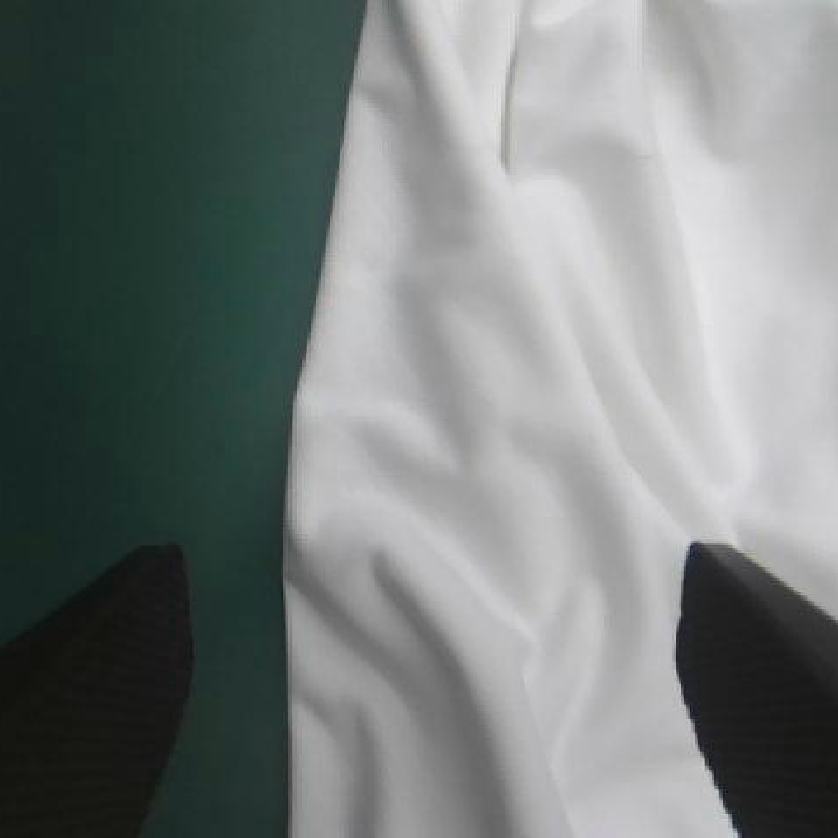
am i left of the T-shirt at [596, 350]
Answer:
yes
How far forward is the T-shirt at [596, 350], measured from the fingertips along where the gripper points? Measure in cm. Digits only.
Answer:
12
